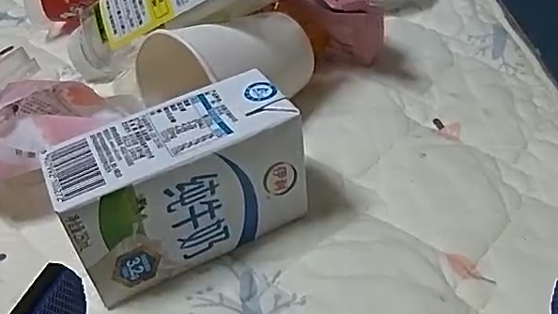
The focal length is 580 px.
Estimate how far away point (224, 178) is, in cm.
23.5
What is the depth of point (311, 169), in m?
0.308
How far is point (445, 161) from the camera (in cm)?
31.0
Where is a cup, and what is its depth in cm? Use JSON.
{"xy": [191, 57], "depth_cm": 27.8}
